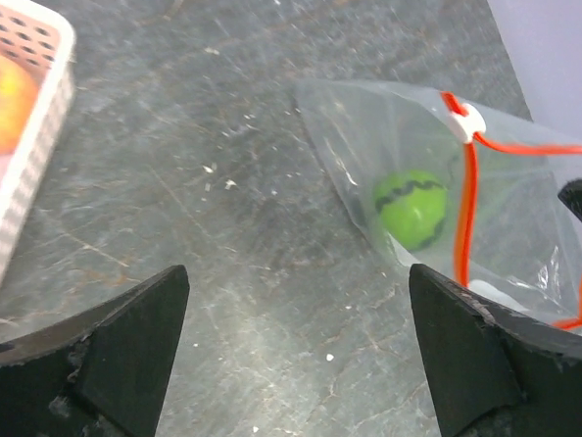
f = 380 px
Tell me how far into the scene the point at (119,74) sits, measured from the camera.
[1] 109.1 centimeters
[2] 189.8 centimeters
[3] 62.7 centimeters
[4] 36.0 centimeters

4

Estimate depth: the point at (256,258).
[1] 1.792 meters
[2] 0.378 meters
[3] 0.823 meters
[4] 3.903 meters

2

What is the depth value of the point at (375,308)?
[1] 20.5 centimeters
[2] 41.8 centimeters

2

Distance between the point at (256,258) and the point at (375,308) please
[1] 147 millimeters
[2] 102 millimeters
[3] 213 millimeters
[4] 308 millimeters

1

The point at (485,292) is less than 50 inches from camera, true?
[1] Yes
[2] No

1

